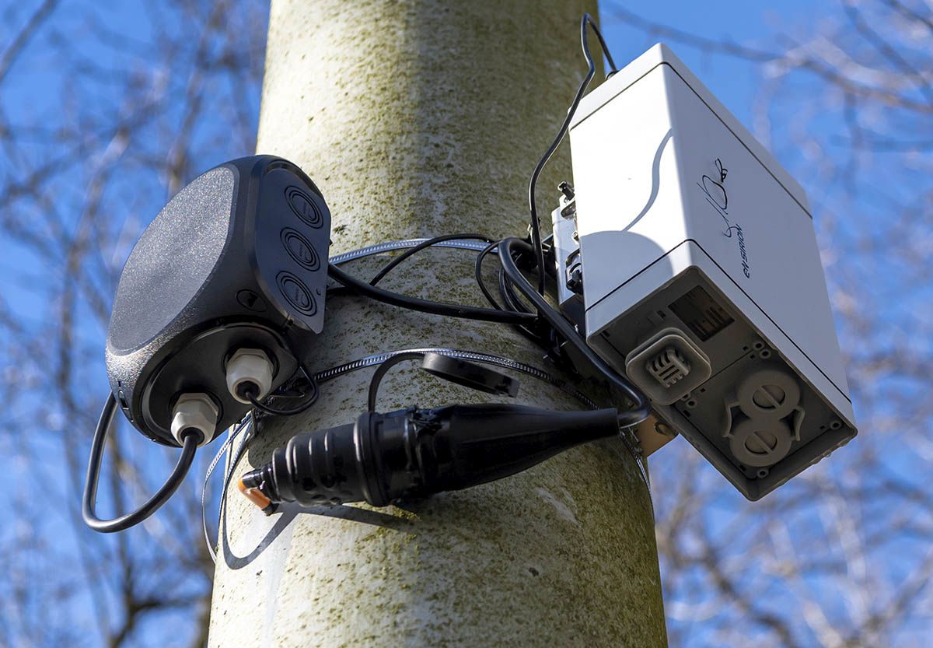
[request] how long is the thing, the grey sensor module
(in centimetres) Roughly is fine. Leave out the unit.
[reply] 15
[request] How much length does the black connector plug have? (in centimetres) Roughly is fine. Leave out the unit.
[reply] 17
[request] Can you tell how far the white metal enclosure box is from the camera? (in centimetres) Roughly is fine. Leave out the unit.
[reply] 82
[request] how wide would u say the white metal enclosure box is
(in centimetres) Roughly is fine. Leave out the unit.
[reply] 12
